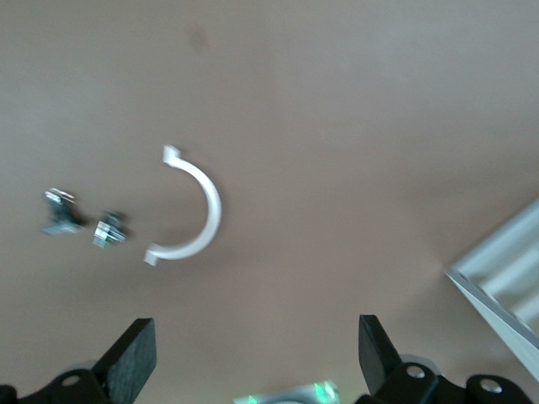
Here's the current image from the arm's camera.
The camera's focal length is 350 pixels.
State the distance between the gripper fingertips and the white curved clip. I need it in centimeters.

43

